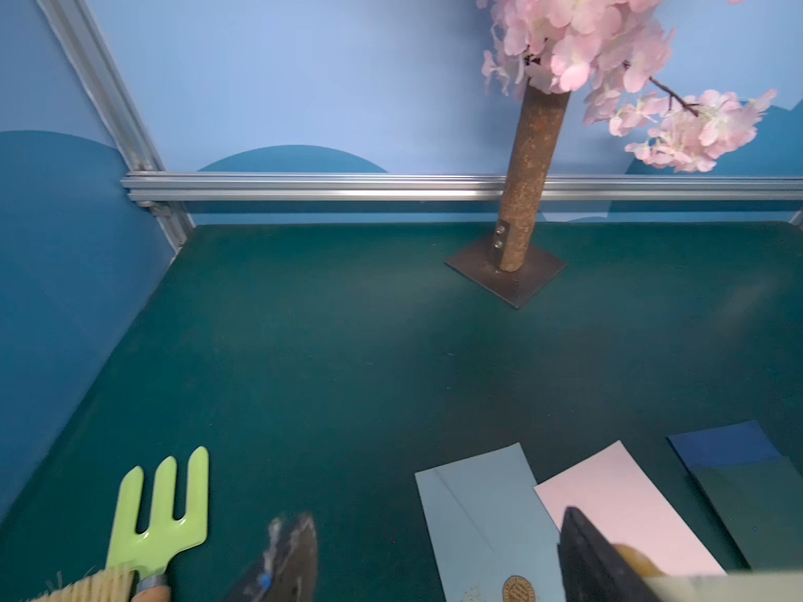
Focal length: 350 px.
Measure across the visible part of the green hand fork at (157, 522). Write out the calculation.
Physical size ≈ 8.2 cm
Edge pixels: (114, 515), (206, 530)
Size in pixels = √((206 - 114)² + (530 - 515)²) = 93 px
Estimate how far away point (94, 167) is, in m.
0.442
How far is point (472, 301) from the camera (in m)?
0.477
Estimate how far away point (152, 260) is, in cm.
53.2
